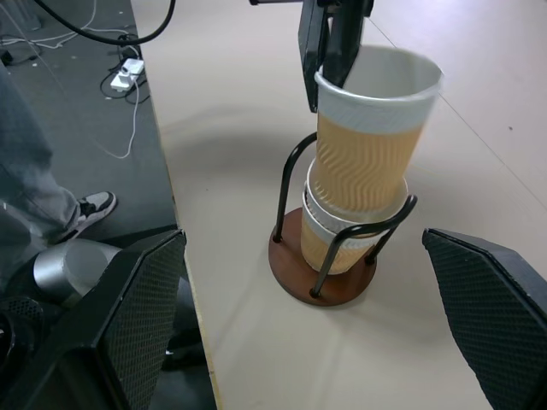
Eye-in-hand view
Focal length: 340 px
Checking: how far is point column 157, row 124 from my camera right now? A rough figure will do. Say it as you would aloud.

four hundred twenty millimetres

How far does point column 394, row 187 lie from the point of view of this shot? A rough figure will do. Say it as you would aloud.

two hundred fourteen millimetres

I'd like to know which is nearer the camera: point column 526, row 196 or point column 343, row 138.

point column 343, row 138

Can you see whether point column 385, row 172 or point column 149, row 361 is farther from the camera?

point column 385, row 172

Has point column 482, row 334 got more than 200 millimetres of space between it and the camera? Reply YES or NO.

NO

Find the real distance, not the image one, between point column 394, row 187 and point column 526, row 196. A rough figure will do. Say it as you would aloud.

two hundred eighty-five millimetres

